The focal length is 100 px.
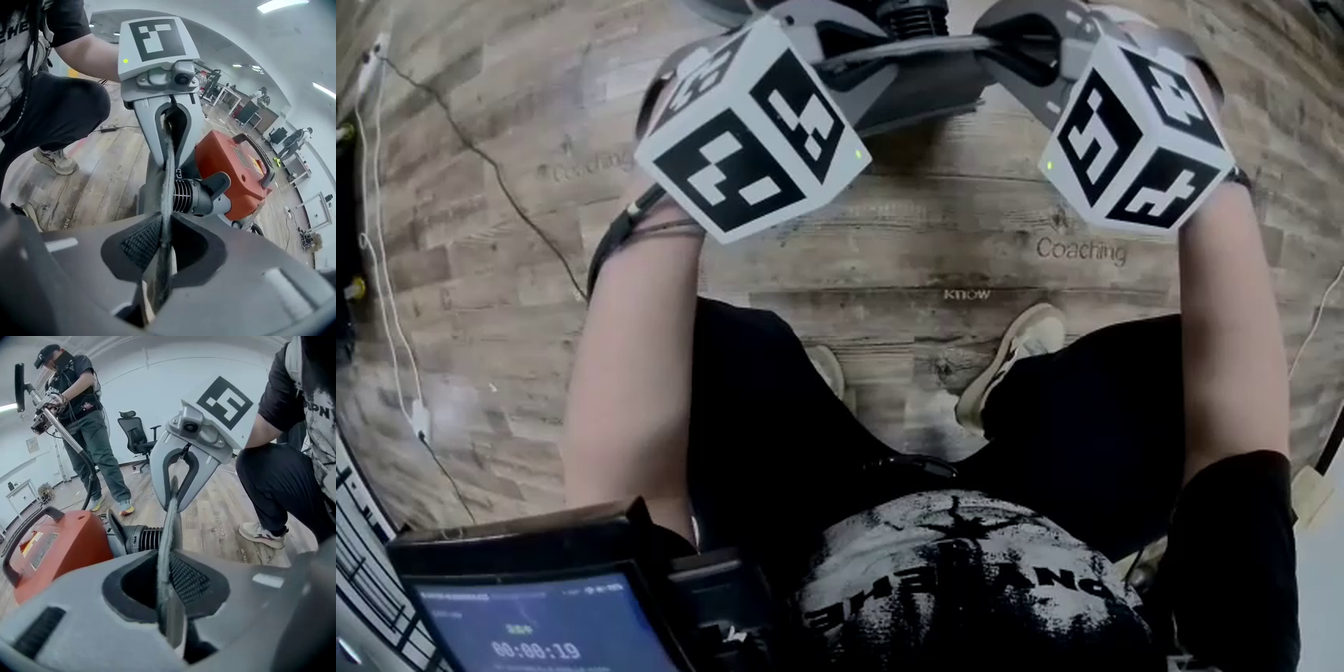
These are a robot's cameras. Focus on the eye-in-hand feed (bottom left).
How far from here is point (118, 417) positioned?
1699 millimetres

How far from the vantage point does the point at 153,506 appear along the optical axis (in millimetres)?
905

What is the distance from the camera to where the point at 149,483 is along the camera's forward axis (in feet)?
4.258

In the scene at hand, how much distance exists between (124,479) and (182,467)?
101.6 centimetres

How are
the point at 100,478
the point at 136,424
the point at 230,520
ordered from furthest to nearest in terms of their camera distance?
the point at 100,478 > the point at 136,424 > the point at 230,520

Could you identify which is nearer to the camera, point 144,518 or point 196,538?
point 196,538

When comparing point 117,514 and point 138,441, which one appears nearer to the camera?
point 117,514

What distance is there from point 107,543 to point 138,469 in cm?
202.4

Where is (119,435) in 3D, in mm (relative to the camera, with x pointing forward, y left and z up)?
(1967, 1153, 1703)

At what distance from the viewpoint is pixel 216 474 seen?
1.297 metres

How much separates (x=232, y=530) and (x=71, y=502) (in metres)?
2.187

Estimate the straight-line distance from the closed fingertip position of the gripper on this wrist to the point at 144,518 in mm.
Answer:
714

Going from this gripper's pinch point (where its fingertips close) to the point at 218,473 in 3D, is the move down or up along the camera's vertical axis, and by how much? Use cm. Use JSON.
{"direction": "up", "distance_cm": 47.5}

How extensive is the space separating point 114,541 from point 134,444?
2002mm

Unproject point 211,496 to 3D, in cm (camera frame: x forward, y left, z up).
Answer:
(91.5, -41.6, 7.0)

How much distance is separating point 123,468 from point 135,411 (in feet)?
4.516

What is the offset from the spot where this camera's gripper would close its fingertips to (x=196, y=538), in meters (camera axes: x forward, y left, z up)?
(0.475, -0.181, -0.163)

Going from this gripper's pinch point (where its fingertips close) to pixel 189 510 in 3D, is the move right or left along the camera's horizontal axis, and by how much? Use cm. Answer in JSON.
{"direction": "right", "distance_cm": 17.8}

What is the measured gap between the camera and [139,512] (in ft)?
2.836

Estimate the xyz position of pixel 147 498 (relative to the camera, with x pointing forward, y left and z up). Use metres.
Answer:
(1.024, 0.210, 0.059)

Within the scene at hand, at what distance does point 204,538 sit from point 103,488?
163.4cm

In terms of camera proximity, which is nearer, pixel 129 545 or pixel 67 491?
pixel 129 545

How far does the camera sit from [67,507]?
3.845ft

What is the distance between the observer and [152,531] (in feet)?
0.489

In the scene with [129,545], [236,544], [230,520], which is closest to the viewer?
[129,545]

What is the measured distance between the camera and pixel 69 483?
8.280 ft

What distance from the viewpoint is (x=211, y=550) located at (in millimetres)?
509
